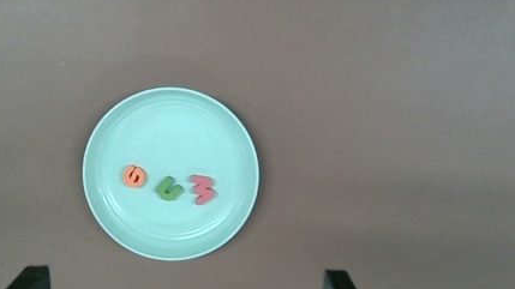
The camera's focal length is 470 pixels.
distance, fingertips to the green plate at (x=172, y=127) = 38cm.
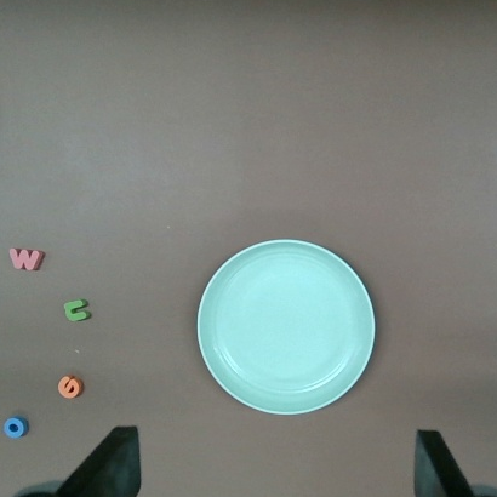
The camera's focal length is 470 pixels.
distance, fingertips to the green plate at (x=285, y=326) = 38cm.
